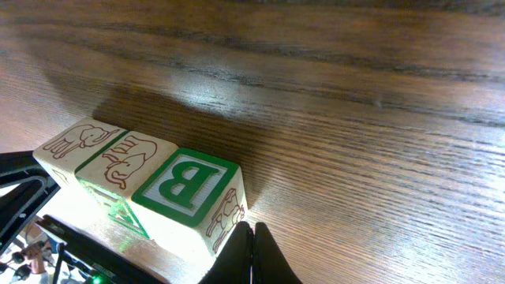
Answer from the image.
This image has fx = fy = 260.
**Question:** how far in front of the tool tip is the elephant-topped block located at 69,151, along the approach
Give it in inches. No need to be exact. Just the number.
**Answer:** 1

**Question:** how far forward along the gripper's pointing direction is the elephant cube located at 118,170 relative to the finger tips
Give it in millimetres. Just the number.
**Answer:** 12

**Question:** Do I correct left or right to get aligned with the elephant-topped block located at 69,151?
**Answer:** left

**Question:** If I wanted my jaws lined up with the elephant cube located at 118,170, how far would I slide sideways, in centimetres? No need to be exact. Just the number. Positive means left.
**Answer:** +5

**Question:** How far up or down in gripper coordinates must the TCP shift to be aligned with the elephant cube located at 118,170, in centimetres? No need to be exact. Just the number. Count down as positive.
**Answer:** -2

